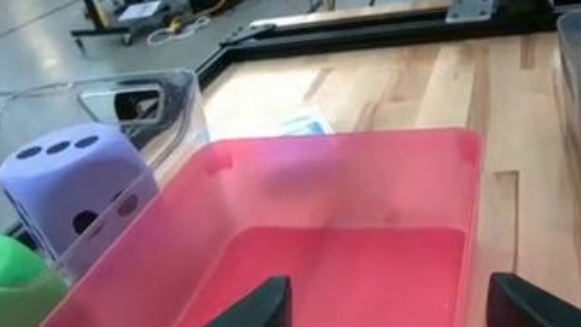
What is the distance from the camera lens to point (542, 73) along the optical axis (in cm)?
51.1

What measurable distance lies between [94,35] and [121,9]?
313mm

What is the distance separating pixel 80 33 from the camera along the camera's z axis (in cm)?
488.8

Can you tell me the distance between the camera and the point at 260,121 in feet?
1.867

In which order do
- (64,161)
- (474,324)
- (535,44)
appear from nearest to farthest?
(474,324), (64,161), (535,44)

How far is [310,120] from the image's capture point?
0.526 m

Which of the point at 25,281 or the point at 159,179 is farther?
the point at 159,179

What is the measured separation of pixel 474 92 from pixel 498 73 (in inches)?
1.68

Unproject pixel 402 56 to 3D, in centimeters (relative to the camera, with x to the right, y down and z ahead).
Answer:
(12.7, -12.1, 63.5)

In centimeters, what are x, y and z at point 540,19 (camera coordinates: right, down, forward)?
(27.3, -15.6, 59.7)

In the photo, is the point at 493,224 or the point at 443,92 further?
the point at 443,92

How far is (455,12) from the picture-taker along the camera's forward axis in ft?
2.112

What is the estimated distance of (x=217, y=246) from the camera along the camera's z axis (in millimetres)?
380

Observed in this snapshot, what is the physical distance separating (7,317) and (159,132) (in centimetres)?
18.8

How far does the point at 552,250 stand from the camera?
0.310 m

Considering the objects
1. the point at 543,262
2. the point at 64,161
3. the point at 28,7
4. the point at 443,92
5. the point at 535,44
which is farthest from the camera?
the point at 28,7

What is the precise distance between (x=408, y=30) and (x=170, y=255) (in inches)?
16.99

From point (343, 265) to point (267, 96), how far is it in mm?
316

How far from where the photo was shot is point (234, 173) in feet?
1.275

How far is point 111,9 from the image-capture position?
4947 mm

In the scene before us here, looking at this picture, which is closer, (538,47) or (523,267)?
(523,267)

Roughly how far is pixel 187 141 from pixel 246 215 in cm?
6.6

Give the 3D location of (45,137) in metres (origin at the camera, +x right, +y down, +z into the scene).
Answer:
(-0.172, -0.017, 0.416)
